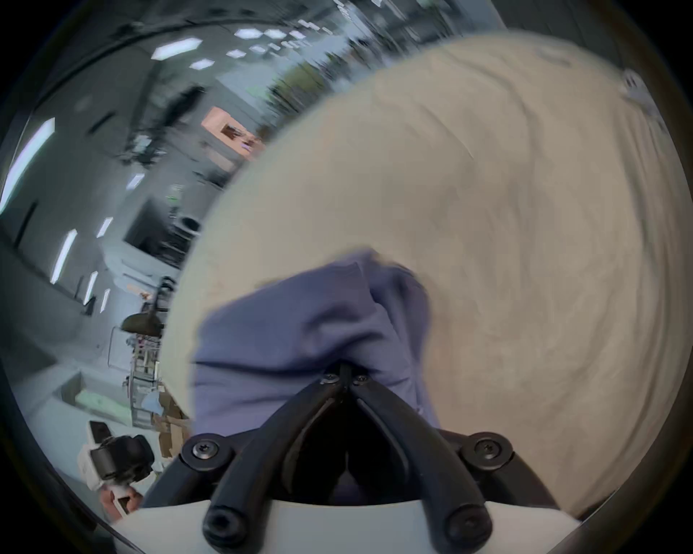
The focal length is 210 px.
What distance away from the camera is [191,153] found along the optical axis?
482.0cm

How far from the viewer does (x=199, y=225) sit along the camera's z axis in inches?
87.96

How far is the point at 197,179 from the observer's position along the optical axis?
2.057m

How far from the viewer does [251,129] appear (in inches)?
188.23

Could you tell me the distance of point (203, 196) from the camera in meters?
2.147

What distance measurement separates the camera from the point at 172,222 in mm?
2144

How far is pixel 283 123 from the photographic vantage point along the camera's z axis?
10.019 ft

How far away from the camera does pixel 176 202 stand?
5.990 feet
